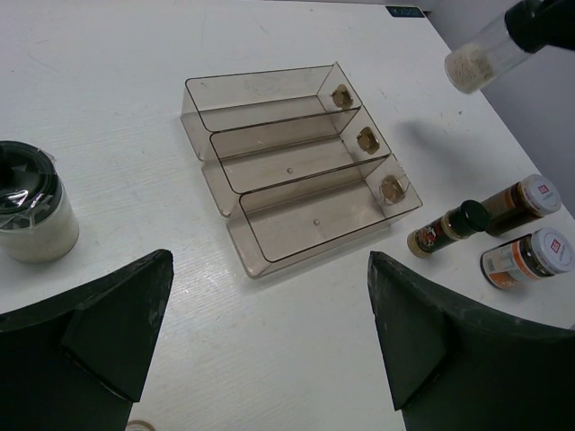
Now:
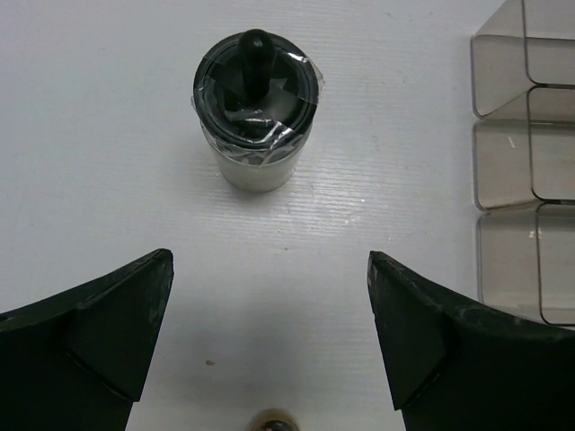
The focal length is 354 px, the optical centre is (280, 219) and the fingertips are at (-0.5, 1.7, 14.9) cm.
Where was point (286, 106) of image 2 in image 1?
[32, 181]
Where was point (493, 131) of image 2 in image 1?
[211, 168]
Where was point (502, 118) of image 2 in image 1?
[211, 159]
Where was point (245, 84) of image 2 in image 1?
out of view
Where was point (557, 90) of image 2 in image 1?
[226, 133]
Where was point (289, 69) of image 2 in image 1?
[26, 158]
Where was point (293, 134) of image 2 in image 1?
[43, 196]
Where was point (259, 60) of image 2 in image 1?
out of view
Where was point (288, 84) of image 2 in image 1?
[29, 167]
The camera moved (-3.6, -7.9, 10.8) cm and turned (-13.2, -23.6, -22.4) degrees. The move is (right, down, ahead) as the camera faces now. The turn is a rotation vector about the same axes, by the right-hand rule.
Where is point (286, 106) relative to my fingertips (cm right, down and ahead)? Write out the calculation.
Same point in image 1: (32, 181)
Lens distortion: small
With the camera's turn undone = (32, 181) rotated by (13.2, 23.6, 22.4) degrees = (239, 50)
Shift in y = 50 − 106 = -56 px
Pixels from centre = 50 − 219 = -169 px
Depth = (focal length × move down − pixels from centre × move ahead) / shift = (354 × (-7.9) − (-169) × 10.8) / (-56) = (-2796.6 − (-1825.2)) / (-56) = -971.4 / (-56) = 17.3 cm
Right of the camera = (x − centre x) × depth / focal length = (286 − 280) × 17.3 / 354 = 0.3 cm
Down from the camera = (y − centre y) × depth / focal length = (106 − 219) × 17.3 / 354 = -5.5 cm
Offset = (right, down, depth) − fingertips = (0.3, -5.5, 17.3) − (-0.5, 1.7, 14.9) = (0.8, -7.2, 2.4) cm
If I closed now, would that point be between the fingertips? no
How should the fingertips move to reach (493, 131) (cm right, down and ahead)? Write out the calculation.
Same point in image 1: (211, 168)
Lens distortion: small
With the camera's turn undone = (211, 168) rotated by (13.2, 23.6, 22.4) degrees = (401, 84)
Shift in x = 401 − 493 = -92 px
Pixels from centre = 401 − 280 = 121 px
Depth = (focal length × move right − pixels from centre × move ahead) / shift = (354 × (-3.6) − 121 × 10.8) / (-92) = (-1274.4 − 1306.8) / (-92) = -2581.2 / (-92) = 28.1 cm
Right of the camera ≈ 17.2 cm
Down from the camera ≈ -7.0 cm
Offset = (right, down, depth) − fingertips = (17.2, -7.0, 28.1) − (-0.5, 1.7, 14.9) = (17.7, -8.7, 13.2) cm
If I closed now, would that point be between the fingertips? no
